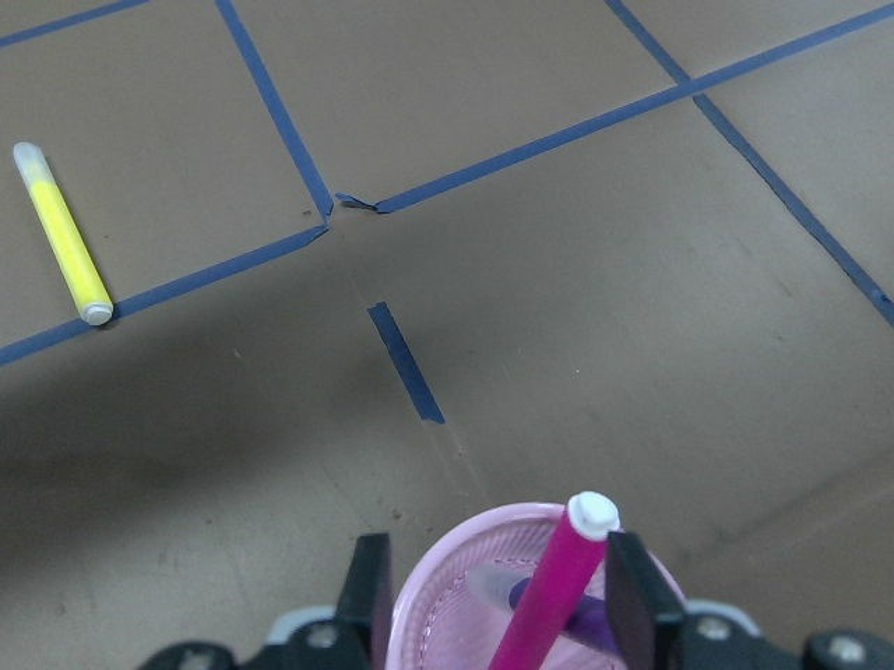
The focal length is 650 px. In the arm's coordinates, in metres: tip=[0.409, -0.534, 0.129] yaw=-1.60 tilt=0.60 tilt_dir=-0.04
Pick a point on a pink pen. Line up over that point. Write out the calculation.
Pink pen: pixel (573, 557)
Going straight down, the gripper lands at: (486, 605)
Gap right in the picture ≈ 0.021 m
Gap up in the picture ≈ 0.006 m
Picture right, in the arm's axes = (cos(yaw), sin(yaw)) = (cos(-1.60), sin(-1.60)) = (-0.029, -1.000)
Picture up, in the arm's axes = (-sin(yaw), cos(yaw)) = (1.000, -0.029)
Move = gap right × picture right + gap up × picture up = 0.021 × (-0.029, -1.000) + 0.006 × (1.000, -0.029) = (0.005, -0.021) m
Goal = tip + move = (0.409, -0.534) + (0.005, -0.021) = (0.414, -0.555) m
Length of the move = √(0.005² + (-0.021)²) = 0.022 m
Lined up before the move (within 0.02 m)? 0.022 ≥ 0.02, so no
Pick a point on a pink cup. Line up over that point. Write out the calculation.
Pink cup: pixel (444, 628)
Going straight down, the gripper lands at: (486, 605)
Gap right in the picture ≈ -0.015 m
Gap up in the picture ≈ -0.006 m
Picture right, in the arm's axes = (cos(yaw), sin(yaw)) = (cos(-1.60), sin(-1.60)) = (-0.029, -1.000)
Picture up, in the arm's axes = (-sin(yaw), cos(yaw)) = (1.000, -0.029)
Move = gap right × picture right + gap up × picture up = -0.015 × (-0.029, -1.000) + (-0.006) × (1.000, -0.029) = (-0.006, 0.015) m
Goal = tip + move = (0.409, -0.534) + (-0.006, 0.015) = (0.403, -0.519) m
Length of the move = √((-0.006)² + 0.015²) = 0.016 m
Lined up before the move (within 0.02 m)? 0.016 < 0.02, so yes
